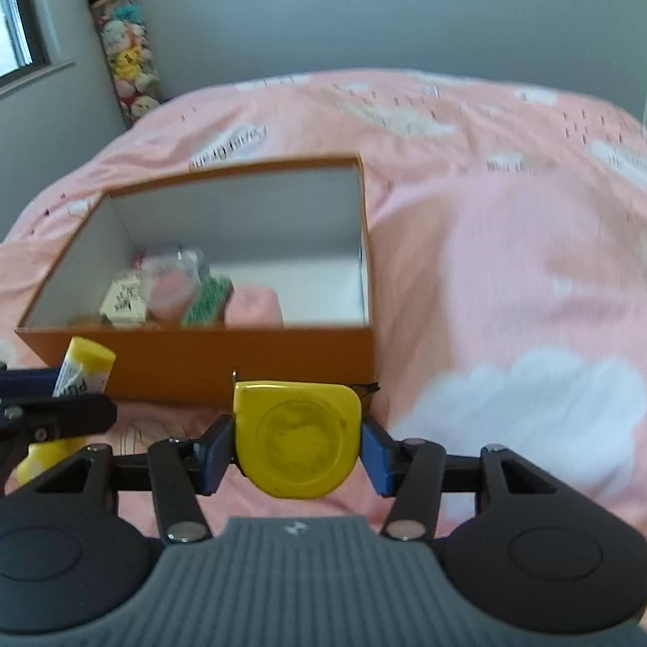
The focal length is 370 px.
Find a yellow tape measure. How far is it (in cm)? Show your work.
Pixel: (298, 438)
Opposite edges: (292, 499), (299, 382)
Apparent span = sqrt((299 - 292)^2 + (499 - 382)^2) = 117 px
Physical span ≈ 4.3 cm
Distance from the camera = focal length * physical span / apparent span = 370 * 4.3 / 117 = 13.6 cm
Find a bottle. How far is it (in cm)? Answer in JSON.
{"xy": [82, 374], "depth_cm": 13.7}
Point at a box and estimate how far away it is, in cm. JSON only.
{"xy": [204, 359], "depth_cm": 25.8}
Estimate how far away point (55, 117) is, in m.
1.333
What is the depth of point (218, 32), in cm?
153.9
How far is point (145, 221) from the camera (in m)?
0.422
